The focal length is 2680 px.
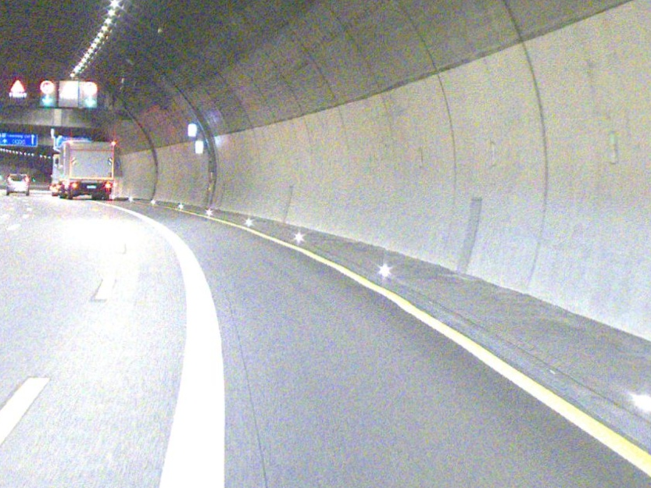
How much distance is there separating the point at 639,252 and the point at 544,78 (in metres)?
6.93

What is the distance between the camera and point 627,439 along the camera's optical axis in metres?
15.6

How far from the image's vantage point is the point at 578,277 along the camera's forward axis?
29619 mm

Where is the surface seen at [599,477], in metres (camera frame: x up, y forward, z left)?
(-1.18, 13.69, -1.40)

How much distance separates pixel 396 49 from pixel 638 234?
23.0 metres

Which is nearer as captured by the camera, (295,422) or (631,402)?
(295,422)

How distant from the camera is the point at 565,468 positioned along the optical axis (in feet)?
46.4

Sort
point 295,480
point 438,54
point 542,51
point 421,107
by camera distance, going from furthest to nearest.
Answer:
point 421,107, point 438,54, point 542,51, point 295,480

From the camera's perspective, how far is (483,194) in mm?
40893

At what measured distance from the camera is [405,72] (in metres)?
49.3

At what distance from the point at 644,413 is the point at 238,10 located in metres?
59.2

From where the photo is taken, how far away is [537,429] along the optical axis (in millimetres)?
16156

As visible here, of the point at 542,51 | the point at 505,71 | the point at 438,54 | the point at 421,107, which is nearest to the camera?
the point at 542,51

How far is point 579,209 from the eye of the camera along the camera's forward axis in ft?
101

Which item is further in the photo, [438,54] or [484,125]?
[438,54]

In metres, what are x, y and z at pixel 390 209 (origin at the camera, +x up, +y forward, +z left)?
(0.73, 56.82, -1.37)

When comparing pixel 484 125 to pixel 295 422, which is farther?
pixel 484 125

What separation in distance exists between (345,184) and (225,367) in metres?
48.9

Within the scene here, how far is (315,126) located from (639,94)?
51141 mm

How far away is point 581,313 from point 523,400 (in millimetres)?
10448

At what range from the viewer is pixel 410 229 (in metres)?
51.8

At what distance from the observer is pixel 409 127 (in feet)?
173

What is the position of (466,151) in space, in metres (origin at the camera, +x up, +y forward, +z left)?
(1.48, 42.96, -2.27)
